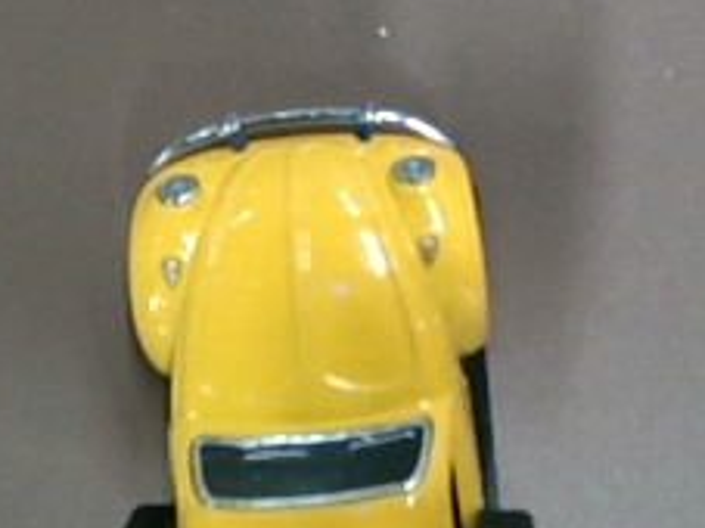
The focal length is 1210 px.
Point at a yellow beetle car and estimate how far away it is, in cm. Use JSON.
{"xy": [302, 246], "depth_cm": 13.9}
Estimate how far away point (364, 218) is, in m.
0.140
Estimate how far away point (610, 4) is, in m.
0.167
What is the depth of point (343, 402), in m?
0.137
